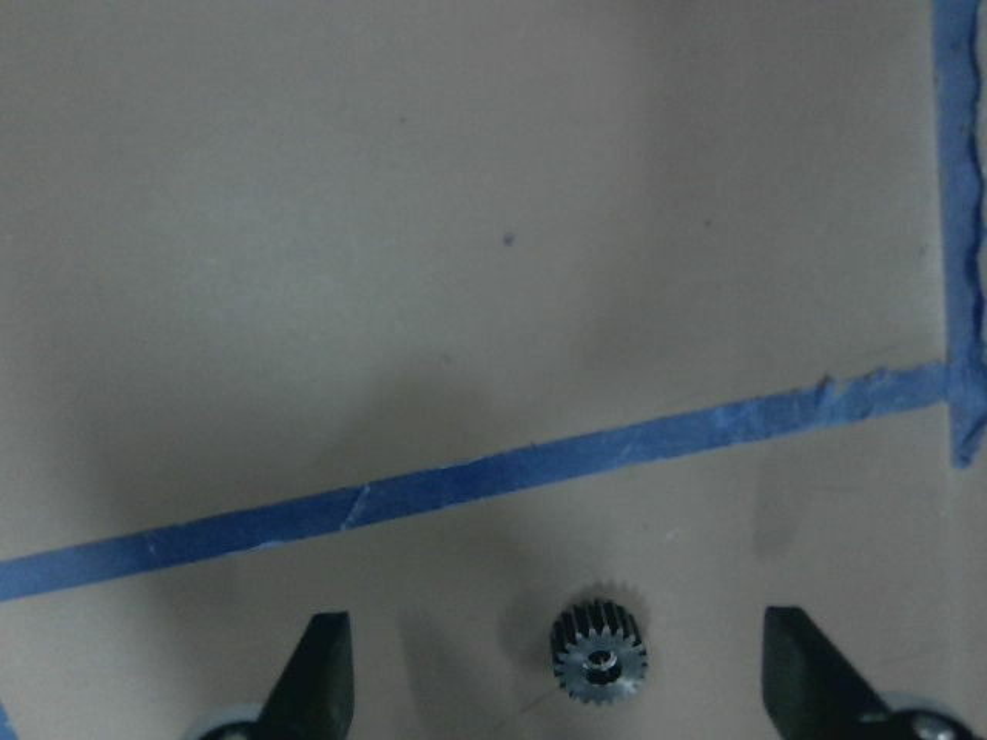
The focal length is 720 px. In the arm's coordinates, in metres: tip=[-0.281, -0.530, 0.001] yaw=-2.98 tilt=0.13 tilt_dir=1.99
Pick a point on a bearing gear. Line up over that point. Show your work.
Bearing gear: pixel (597, 666)
Going straight down, the gripper lands at: (548, 602)
Gap right in the picture ≈ 0.011 m
Gap up in the picture ≈ -0.014 m
Picture right, in the arm's axes = (cos(yaw), sin(yaw)) = (cos(-2.98), sin(-2.98)) = (-0.987, -0.161)
Picture up, in the arm's axes = (-sin(yaw), cos(yaw)) = (0.161, -0.987)
Move = gap right × picture right + gap up × picture up = 0.011 × (-0.987, -0.161) + (-0.014) × (0.161, -0.987) = (-0.013, 0.012) m
New position = tip + move = (-0.281, -0.530) + (-0.013, 0.012) = (-0.294, -0.518) m
Distance to move = √((-0.013)² + 0.012²) = 0.018 m
Lined up to begin with (within 0.02 m)? 0.018 < 0.02, so yes
